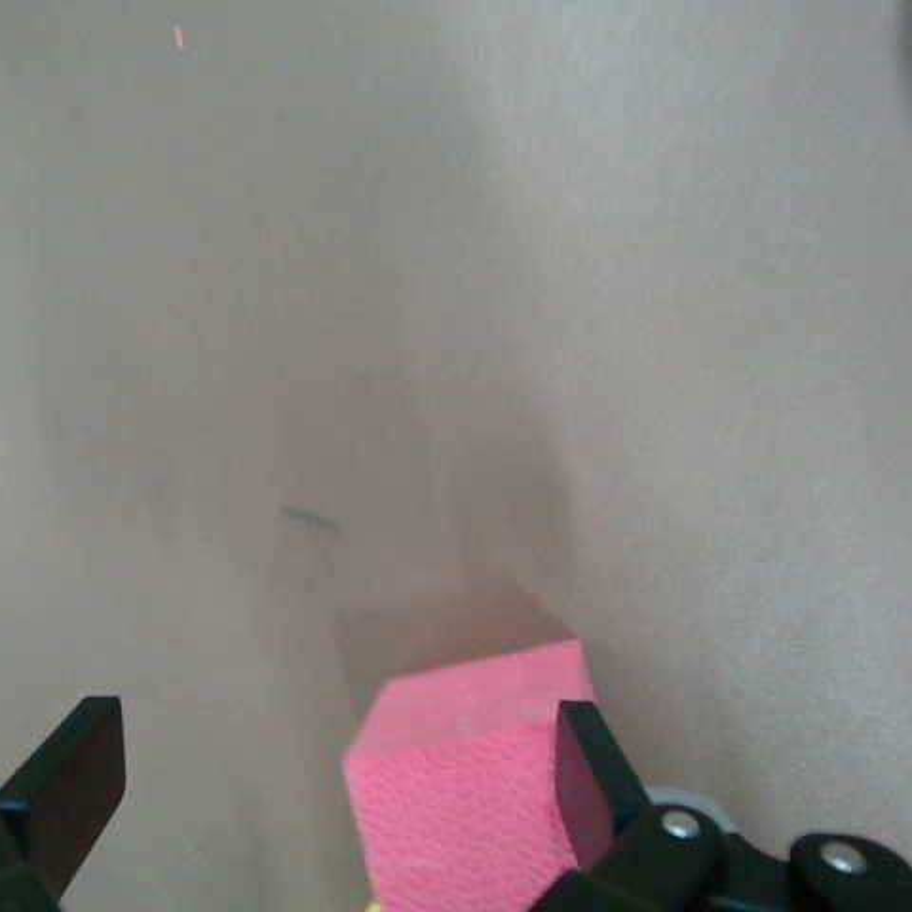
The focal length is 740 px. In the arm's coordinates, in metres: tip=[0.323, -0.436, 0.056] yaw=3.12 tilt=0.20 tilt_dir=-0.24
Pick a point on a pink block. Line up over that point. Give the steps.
Pink block: at (449, 759)
Going straight down, the gripper lands at: (394, 654)
Offset right in the image ~ 0.024 m
Offset up in the image ~ -0.003 m
Image right, in the arm's axes = (cos(yaw), sin(yaw)) = (cos(3.12), sin(3.12)) = (-1.000, 0.022)
Image up, in the arm's axes = (-sin(yaw), cos(yaw)) = (-0.022, -1.000)
Move = offset right * image right + offset up * image up = 0.024 * (-1.000, 0.022) + (-0.003) * (-0.022, -1.000) = (-0.024, 0.004) m
New position = tip + move = (0.323, -0.436) + (-0.024, 0.004) = (0.299, -0.432) m
Length of the move = sqrt((-0.024)**2 + 0.004**2) = 0.024 m
Lined up before the move (within 0.02 m)? 0.024 >= 0.02, so no
